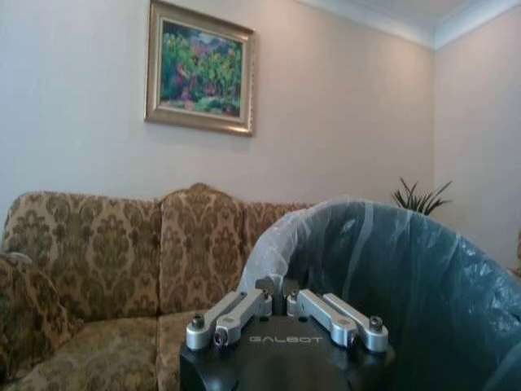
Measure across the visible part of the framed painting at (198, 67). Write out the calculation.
Actual size ≈ 78.5 cm
Opposite edges: (147, 65), (253, 70)
Size in pixels = √((253 − 147)² + (70 − 65)²) = 106 px
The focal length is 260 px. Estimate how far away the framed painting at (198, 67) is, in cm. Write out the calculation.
Distance = focal length × actual size ÷ size in pixels = 260 × 78.5 ÷ 106 = 192.5 cm
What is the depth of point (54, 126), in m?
1.624
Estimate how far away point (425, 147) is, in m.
2.925
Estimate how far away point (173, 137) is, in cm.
190.3
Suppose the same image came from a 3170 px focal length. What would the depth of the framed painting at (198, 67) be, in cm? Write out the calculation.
Distance = focal length × actual size ÷ size in pixels = 3170 × 78.5 ÷ 106 = 2347.6 cm
